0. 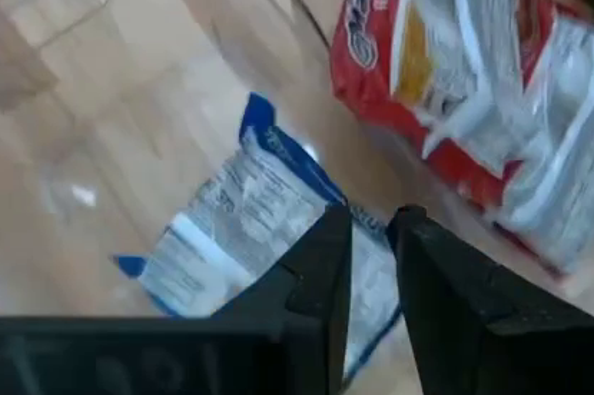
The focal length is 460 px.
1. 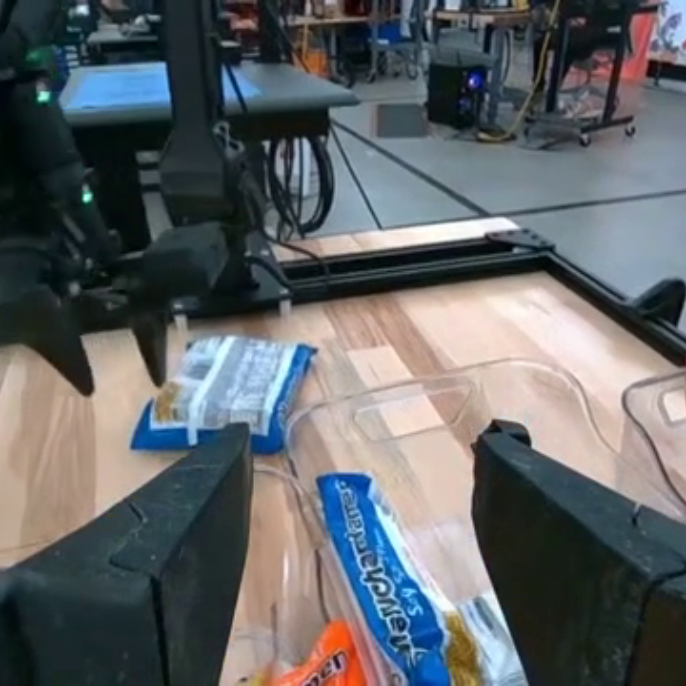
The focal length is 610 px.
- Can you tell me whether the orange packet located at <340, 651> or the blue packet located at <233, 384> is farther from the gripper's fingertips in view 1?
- the blue packet
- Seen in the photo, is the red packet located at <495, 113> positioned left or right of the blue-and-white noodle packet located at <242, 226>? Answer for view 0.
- right
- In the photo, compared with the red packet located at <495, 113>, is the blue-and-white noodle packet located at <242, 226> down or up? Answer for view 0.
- down
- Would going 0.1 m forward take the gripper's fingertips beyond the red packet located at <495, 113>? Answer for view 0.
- yes
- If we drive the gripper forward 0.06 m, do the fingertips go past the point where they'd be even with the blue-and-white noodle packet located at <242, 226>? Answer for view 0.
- no
